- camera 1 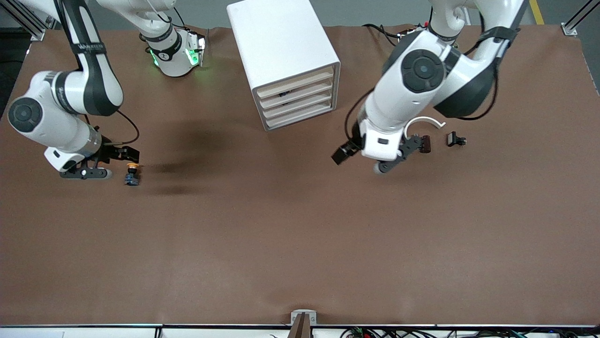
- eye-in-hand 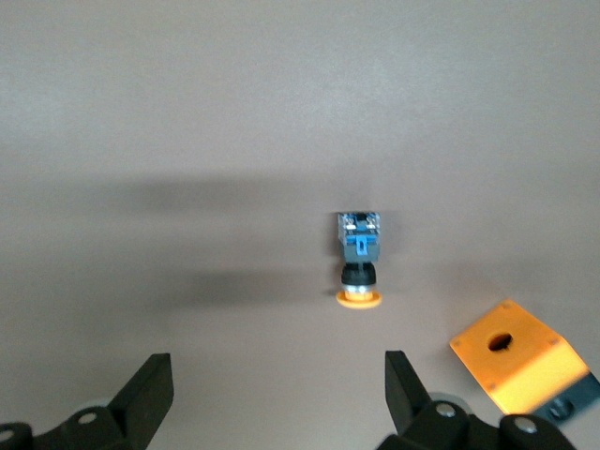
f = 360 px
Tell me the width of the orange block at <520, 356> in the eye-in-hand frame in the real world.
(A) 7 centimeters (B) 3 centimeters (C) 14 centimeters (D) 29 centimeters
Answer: A
